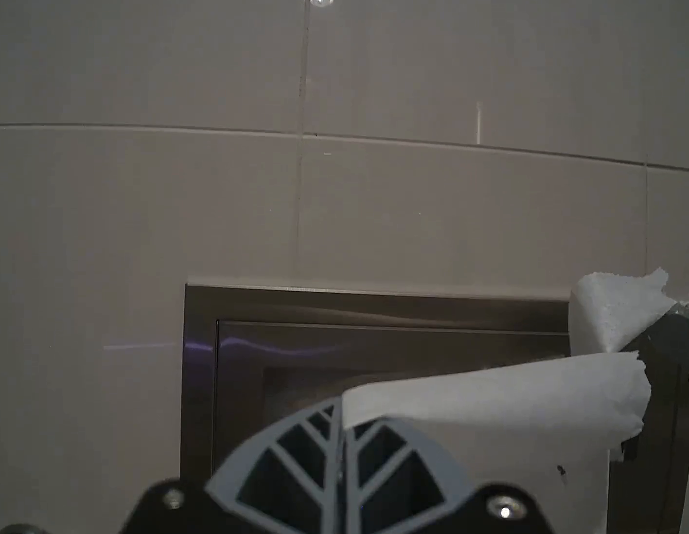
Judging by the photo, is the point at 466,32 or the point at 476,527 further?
the point at 466,32

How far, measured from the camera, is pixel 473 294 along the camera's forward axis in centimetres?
37.3

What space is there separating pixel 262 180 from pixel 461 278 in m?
0.17

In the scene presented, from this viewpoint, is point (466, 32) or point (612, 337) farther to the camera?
point (466, 32)

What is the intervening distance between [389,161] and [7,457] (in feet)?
1.28

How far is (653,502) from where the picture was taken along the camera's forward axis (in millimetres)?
377

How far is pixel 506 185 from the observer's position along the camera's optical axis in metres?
0.38

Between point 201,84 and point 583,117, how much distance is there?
0.32 metres

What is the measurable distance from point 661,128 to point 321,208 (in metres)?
0.31

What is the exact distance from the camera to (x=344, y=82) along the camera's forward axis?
0.37 meters

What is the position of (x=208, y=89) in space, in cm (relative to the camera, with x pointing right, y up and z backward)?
(-10.6, 13.9, -36.2)

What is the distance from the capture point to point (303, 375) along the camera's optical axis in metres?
0.36

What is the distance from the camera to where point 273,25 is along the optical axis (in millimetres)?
367

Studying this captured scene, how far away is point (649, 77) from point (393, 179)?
256mm

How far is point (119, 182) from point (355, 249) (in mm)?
190

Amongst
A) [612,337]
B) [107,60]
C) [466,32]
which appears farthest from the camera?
[466,32]

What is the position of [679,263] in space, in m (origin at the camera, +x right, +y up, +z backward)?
(0.295, 0.004, -0.391)

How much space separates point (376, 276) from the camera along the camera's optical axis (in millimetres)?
368

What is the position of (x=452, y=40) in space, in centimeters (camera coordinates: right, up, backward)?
(8.9, 18.6, -37.9)

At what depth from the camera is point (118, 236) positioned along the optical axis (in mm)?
352

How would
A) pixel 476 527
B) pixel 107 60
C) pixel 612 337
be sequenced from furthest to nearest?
pixel 107 60 > pixel 612 337 > pixel 476 527

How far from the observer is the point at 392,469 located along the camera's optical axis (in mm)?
90

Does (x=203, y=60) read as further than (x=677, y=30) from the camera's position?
No
